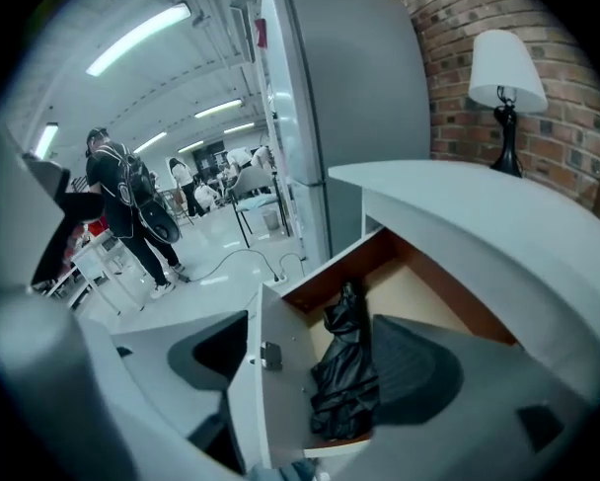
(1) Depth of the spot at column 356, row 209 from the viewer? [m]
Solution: 0.492
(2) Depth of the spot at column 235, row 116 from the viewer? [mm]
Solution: 2975
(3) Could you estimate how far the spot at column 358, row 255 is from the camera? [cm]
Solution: 29.1
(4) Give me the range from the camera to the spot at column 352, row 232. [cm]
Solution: 53.5
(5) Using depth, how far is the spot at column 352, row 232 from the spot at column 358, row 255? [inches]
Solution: 10.3
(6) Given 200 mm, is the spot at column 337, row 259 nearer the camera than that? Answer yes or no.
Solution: no
